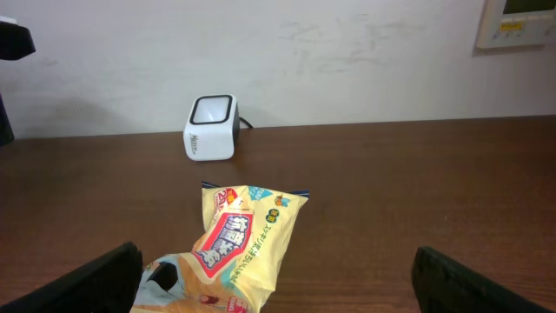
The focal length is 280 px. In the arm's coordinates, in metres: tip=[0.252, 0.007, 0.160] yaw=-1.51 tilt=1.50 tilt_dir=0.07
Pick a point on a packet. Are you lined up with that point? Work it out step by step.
Packet: at (217, 278)
Going straight down, the gripper lands: below the image
Offset right in the image ≈ -0.064 m
Offset up in the image ≈ 0.101 m
Image right, in the arm's axes = (cos(yaw), sin(yaw)) = (cos(-1.51), sin(-1.51)) = (0.061, -0.998)
Image up, in the arm's axes = (-sin(yaw), cos(yaw)) = (0.998, 0.061)
Move = offset right * image right + offset up * image up = -0.064 * (0.061, -0.998) + 0.101 * (0.998, 0.061) = (0.097, 0.070) m
Target = tip + move = (0.252, 0.007) + (0.097, 0.070) = (0.349, 0.077) m
Distance to move = sqrt(0.097^2 + 0.070^2) = 0.120 m
Lined up (within 0.02 m)? 0.120 >= 0.02, so no
